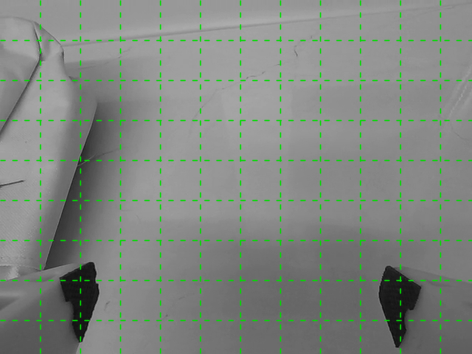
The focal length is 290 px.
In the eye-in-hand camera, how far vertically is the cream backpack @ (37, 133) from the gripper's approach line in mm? Target offset 10mm up.
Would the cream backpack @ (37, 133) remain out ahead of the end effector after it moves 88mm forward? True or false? true
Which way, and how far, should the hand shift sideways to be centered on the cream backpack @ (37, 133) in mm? 140mm to the left, approximately.
